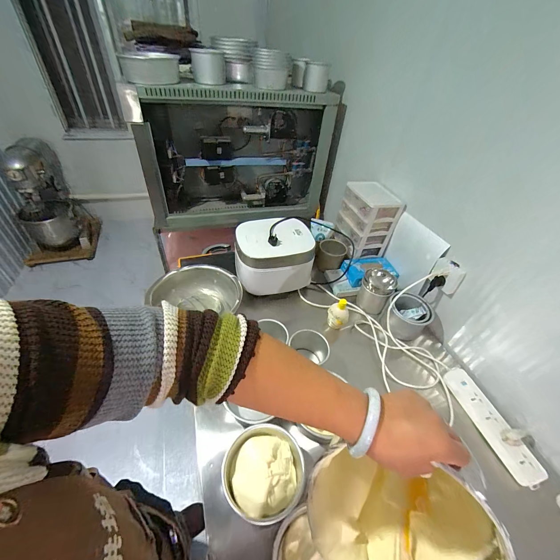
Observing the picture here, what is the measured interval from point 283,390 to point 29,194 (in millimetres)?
2283

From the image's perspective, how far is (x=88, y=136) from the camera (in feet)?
6.67

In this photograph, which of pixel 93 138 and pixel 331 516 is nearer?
pixel 331 516

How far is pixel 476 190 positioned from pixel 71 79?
2.67m

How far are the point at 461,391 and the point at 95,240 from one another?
2.44m

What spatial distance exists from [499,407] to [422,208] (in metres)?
0.87

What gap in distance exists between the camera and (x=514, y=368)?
68.0cm

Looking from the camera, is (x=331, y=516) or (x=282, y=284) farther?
(x=282, y=284)

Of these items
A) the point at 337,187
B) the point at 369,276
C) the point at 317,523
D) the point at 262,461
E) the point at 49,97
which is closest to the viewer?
the point at 317,523

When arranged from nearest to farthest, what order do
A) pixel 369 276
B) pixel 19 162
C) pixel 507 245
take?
pixel 507 245, pixel 369 276, pixel 19 162

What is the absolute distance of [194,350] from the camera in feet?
0.86

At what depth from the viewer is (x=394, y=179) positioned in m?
1.24

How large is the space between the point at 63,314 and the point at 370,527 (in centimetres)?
50.3

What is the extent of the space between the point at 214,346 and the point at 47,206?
2.29 m

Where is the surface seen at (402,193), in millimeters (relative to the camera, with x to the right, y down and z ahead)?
(589, -416, 1266)

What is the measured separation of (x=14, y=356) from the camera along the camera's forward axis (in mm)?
181

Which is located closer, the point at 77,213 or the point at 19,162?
the point at 19,162

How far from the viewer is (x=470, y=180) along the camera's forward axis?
1.13 metres

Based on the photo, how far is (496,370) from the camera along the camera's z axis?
718 mm

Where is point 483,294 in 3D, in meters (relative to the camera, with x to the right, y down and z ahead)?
(0.563, 0.041, 0.729)

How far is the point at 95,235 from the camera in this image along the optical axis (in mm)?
2053

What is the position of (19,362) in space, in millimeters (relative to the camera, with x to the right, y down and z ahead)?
(-179, 57, 182)

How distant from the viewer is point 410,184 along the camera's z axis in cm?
124.7
